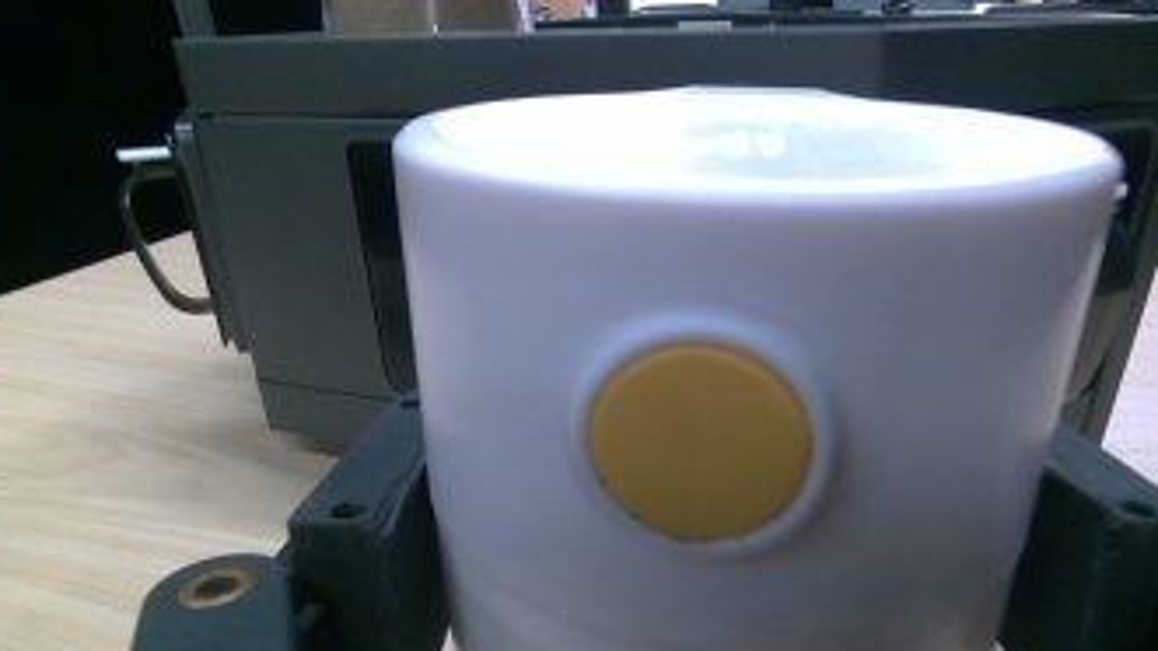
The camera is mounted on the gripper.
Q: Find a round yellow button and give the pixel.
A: column 701, row 442
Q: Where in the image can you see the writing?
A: Not in this picture.
